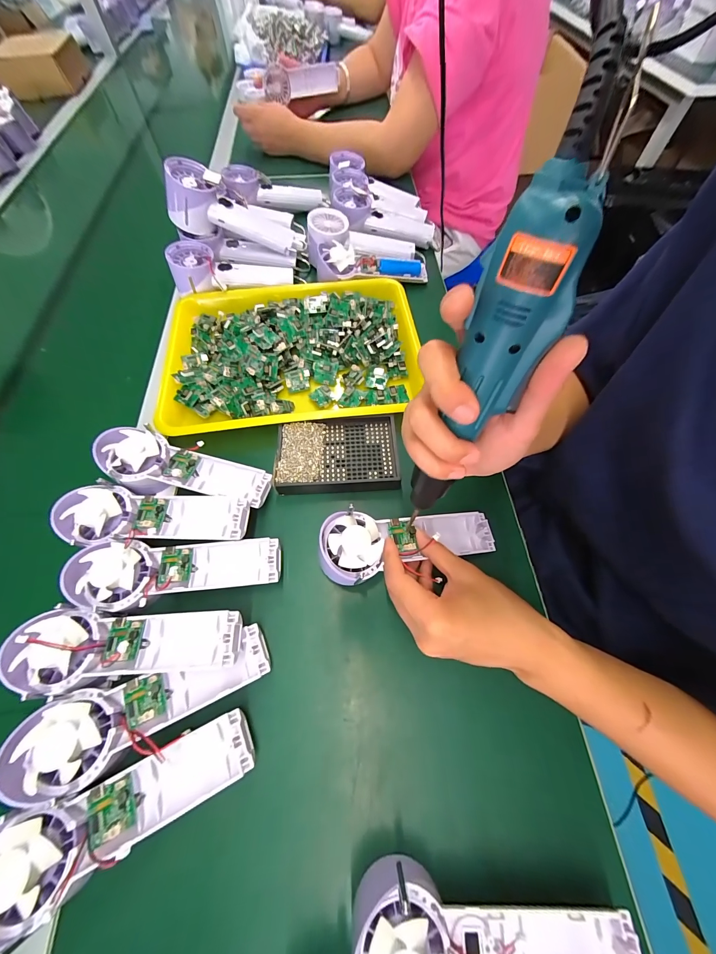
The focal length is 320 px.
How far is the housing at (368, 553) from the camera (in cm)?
30.7
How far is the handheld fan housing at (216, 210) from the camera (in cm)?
47.2
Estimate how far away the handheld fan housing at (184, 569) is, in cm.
29.4
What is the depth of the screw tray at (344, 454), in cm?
36.4
